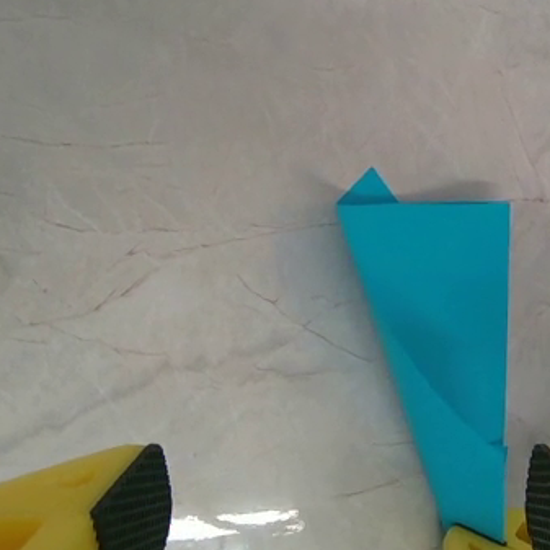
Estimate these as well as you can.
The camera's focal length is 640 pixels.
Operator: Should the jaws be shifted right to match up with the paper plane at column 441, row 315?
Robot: yep
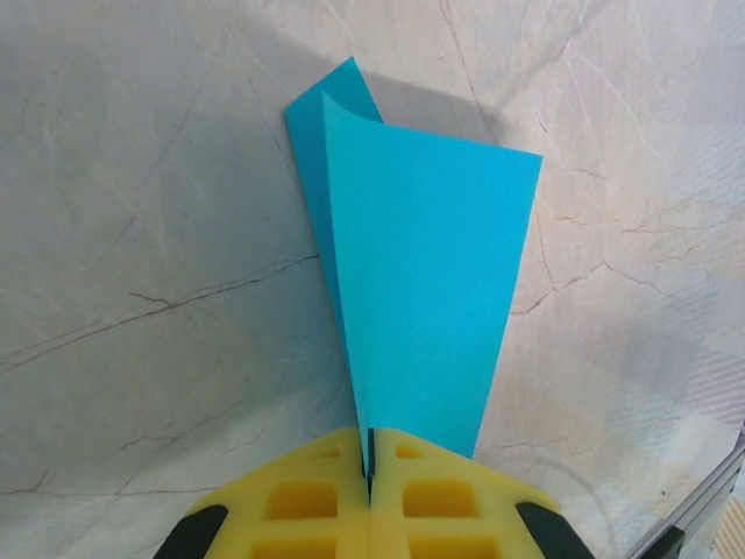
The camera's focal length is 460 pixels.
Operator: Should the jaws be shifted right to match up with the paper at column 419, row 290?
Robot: yep
